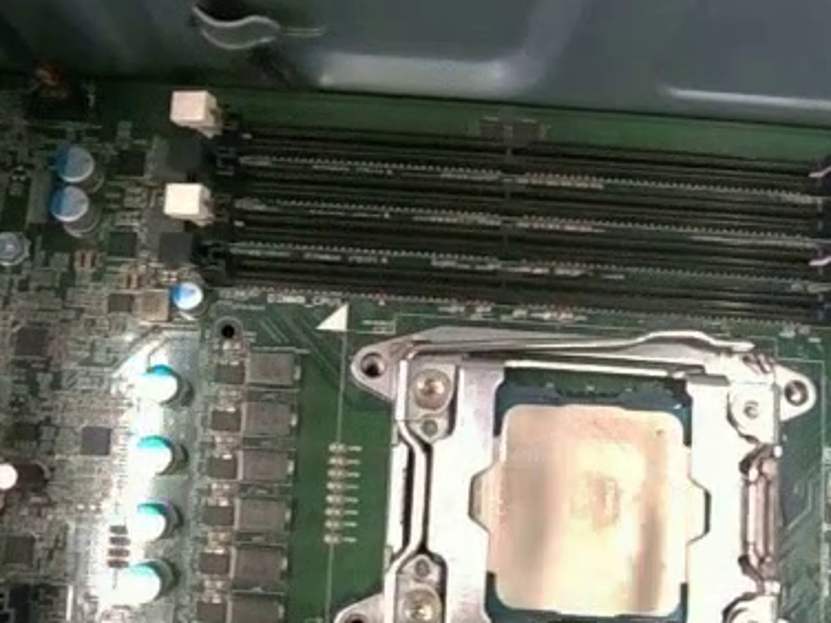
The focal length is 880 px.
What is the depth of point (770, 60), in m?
0.18
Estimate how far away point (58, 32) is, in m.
0.18
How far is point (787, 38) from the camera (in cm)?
17.0
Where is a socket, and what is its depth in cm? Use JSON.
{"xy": [562, 334], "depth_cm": 19.4}
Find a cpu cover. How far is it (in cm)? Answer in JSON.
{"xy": [434, 487], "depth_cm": 18.4}
